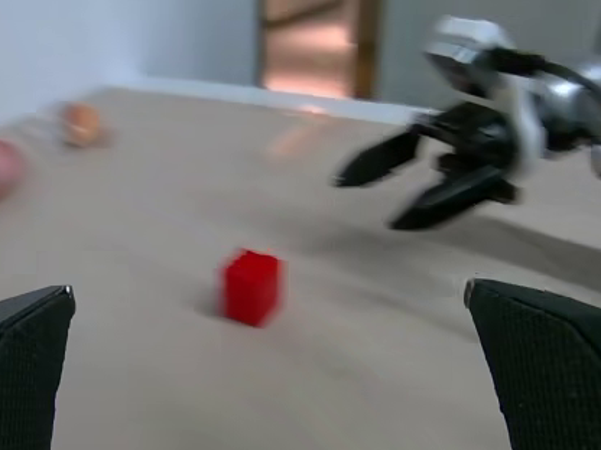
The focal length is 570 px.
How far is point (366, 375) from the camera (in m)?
0.327
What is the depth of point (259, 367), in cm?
33.6
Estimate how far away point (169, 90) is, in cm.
86.5
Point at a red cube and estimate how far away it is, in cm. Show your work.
Pixel: (252, 294)
Endpoints: (244, 322), (258, 253)
Span in the image = √((258 − 244)² + (322 − 253)²) = 70 px
True span ≈ 4.6 cm
Distance = focal length × true span / span in the image = 570 × 4.6 / 70 = 37.5 cm
